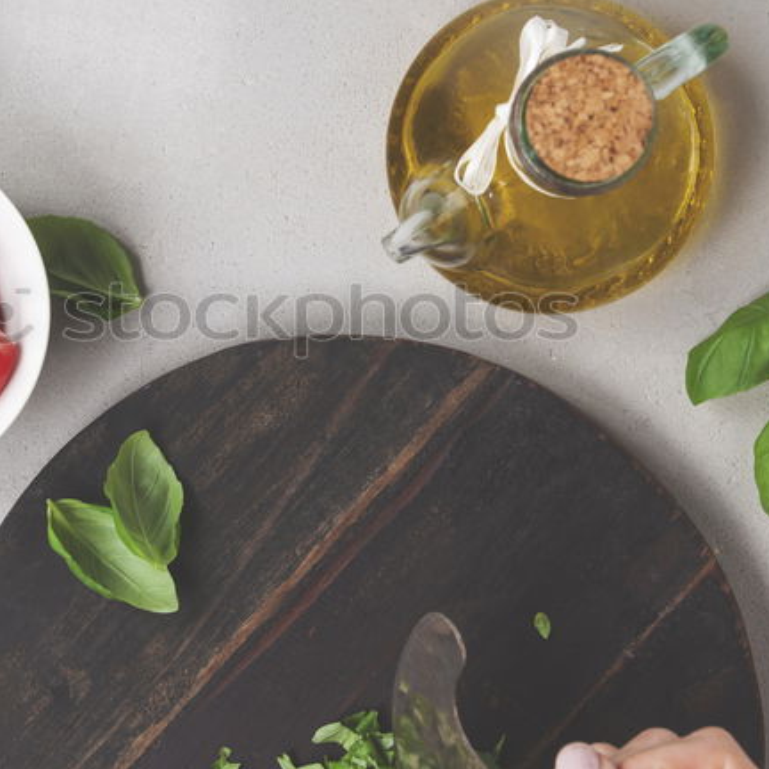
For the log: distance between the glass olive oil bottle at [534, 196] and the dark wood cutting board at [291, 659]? 7.2 inches
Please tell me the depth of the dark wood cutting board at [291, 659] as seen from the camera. 27.0 inches
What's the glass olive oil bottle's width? 4.4 inches
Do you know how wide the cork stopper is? 1.7 inches
